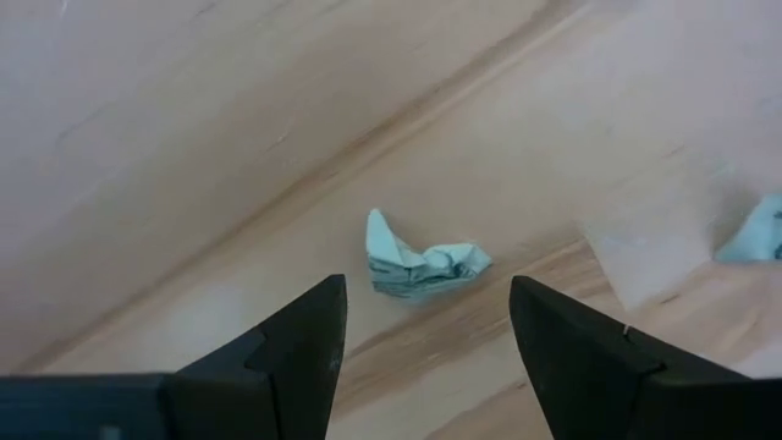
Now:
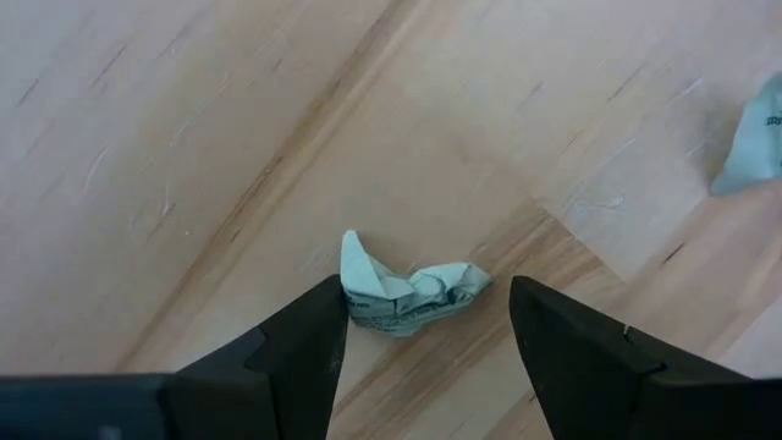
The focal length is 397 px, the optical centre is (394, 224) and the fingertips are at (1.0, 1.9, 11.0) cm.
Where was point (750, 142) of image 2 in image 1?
[757, 226]
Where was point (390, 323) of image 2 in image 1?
[404, 289]
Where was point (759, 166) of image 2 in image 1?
[758, 248]
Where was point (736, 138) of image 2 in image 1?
[749, 219]
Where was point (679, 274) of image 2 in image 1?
[672, 317]
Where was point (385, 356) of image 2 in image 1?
[397, 318]
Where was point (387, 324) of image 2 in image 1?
[402, 290]
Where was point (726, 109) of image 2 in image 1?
[743, 196]
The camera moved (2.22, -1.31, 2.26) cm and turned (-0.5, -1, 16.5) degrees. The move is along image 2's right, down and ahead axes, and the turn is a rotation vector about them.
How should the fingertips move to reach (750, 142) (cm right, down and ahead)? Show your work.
In image 1: (757, 226)
Lens distortion: small
Without the rotation = (757, 226) rotated by (0.5, 1, -16.5) degrees = (755, 117)
Shift in y = 117 - 142 = -25 px
Pixels from centre = 117 - 224 = -107 px
Depth = (focal length * move down - pixels from centre * move ahead) / shift = (397 * (-1.31) - (-107) * 2.26) / (-25) = (-520.07 - (-241.82)) / (-25) = -278.25 / (-25) = 11.1 cm
Right of the camera = (x - centre x) * depth / focal length = (750 - 394) * 11.1 / 397 = 10.0 cm
Down from the camera = (y - centre y) * depth / focal length = (142 - 224) * 11.1 / 397 = -2.3 cm
From the fingertips = (right, down, depth) - fingertips = (10.0, -2.3, 11.1) - (1.0, 1.9, 11.0) = (9.0, -4.2, 0.1) cm
Would closing now pinch that exact spot? no
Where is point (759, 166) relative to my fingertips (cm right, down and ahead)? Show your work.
In image 1: (758, 248)
Lens distortion: small
Without the rotation = (758, 248) rotated by (0.5, 1, -16.5) degrees = (762, 138)
Shift in y = 138 - 166 = -28 px
Pixels from centre = 138 - 224 = -86 px
Depth = (focal length * move down - pixels from centre * move ahead) / shift = (397 * (-1.31) - (-86) * 2.26) / (-28) = (-520.07 - (-194.36)) / (-28) = -325.71 / (-28) = 11.6 cm
Right of the camera = (x - centre x) * depth / focal length = (759 - 394) * 11.6 / 397 = 10.7 cm
Down from the camera = (y - centre y) * depth / focal length = (166 - 224) * 11.6 / 397 = -1.7 cm
From the fingertips = (right, down, depth) - fingertips = (10.7, -1.7, 11.6) - (1.0, 1.9, 11.0) = (9.7, -3.6, 0.6) cm
Would closing now pinch that exact spot? no
